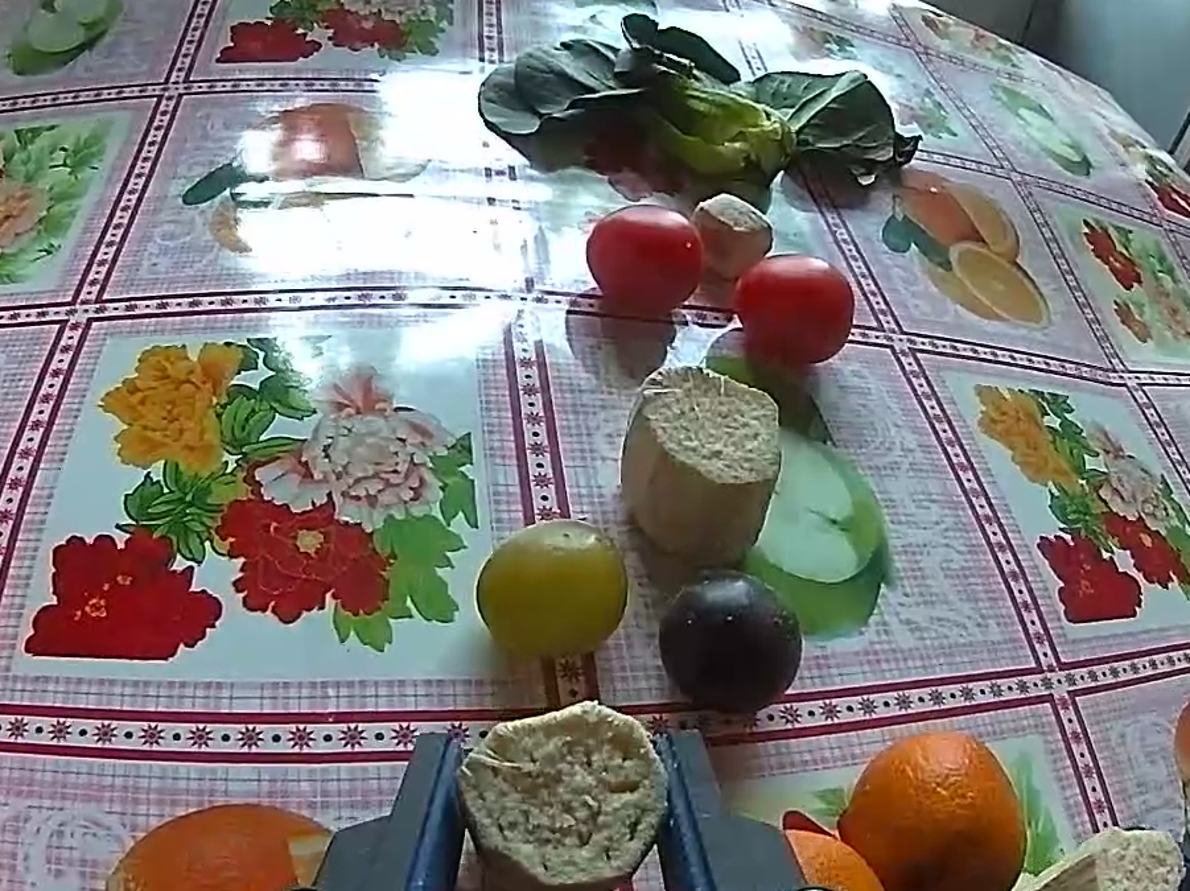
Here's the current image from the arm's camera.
[request] If each object's y is its pixel distance from the top edge of the image, which is farther from zero, the larger beige chunk at (703,463) or the beige cut stalk chunk at (564,817)?
[reply] the beige cut stalk chunk
[request] In a depth map coloured red for near and blue for far, would the larger beige chunk at (703,463) be bluer than the beige cut stalk chunk at (564,817)?
[reply] yes
[request] Is `depth(the beige cut stalk chunk at (564,817)) - depth(the larger beige chunk at (703,463))` positive or negative?
[reply] negative
